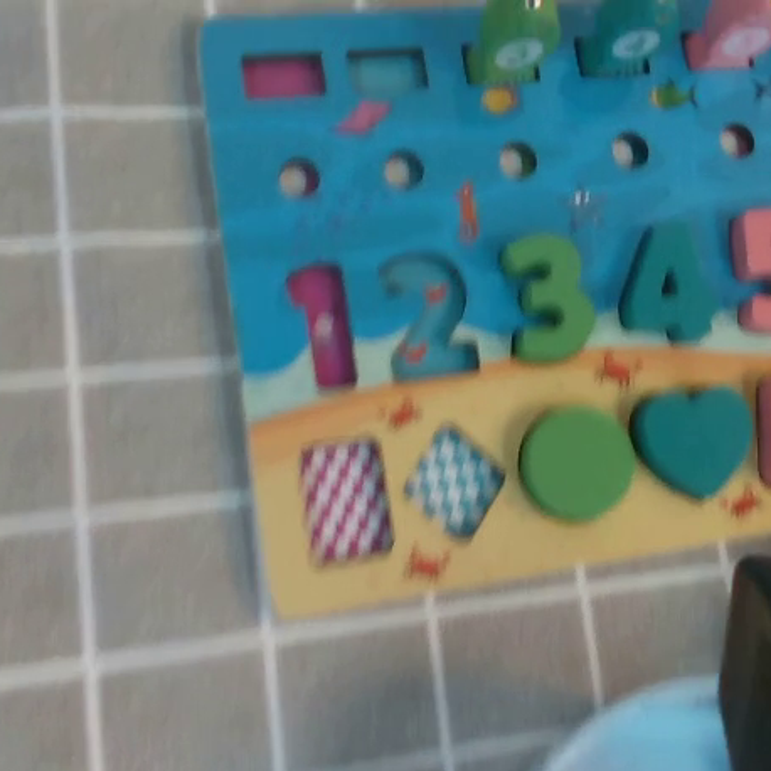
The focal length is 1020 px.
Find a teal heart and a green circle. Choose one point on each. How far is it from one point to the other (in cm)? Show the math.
Teal heart: pixel (696, 443), depth ~ 31.3 cm
Green circle: pixel (574, 463), depth ~ 30.5 cm
Gap across the image ~ 3.8 cm
Depth gap = 31.3 - 30.5 = 0.8 cm
Straight-line distance = sqrt(gap across the image**2 + depth gap**2) = sqrt(3.8**2 + 0.8**2) = 3.9 cm
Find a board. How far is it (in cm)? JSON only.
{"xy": [382, 219], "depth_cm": 31.6}
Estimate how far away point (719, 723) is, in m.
0.297
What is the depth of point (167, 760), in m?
0.278
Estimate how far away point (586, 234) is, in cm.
32.8
